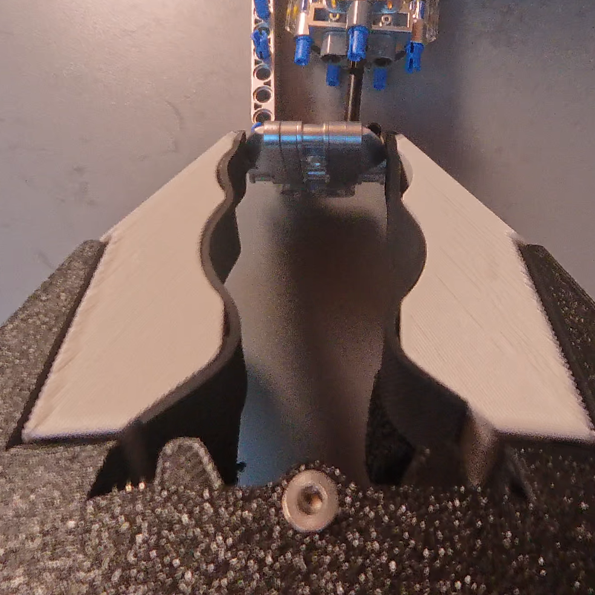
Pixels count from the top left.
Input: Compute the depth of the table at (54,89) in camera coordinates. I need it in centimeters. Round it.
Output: Maybe 17 cm.
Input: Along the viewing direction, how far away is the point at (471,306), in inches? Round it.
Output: Around 3 in.
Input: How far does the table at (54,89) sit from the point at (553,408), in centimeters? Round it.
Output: About 19 cm.
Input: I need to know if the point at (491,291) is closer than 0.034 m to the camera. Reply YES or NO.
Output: NO.
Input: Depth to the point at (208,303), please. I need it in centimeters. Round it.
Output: 8 cm, roughly.
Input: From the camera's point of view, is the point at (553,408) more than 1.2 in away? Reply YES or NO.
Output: YES.
